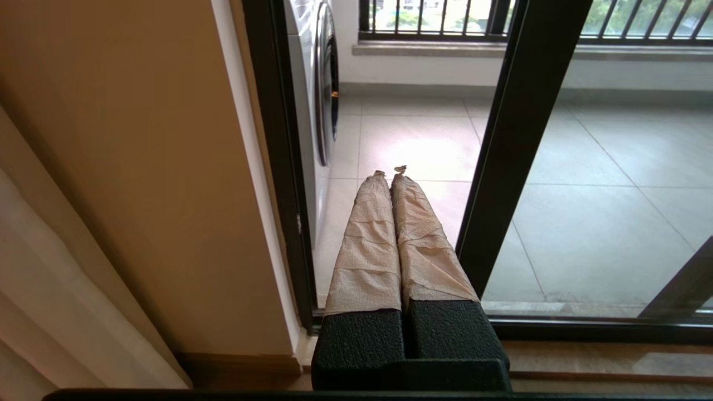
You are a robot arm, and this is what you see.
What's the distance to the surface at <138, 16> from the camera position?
39.0 centimeters
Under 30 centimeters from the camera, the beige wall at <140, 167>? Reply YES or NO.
NO
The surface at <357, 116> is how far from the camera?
212.9 centimeters
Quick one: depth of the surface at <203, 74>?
43.0 centimeters
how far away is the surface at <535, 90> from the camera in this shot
51.9 centimeters
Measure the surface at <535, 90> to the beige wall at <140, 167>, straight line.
58.4 centimeters
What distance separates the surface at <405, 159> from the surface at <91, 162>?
140.6 centimeters
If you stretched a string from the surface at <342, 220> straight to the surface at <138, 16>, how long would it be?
108.9 centimeters
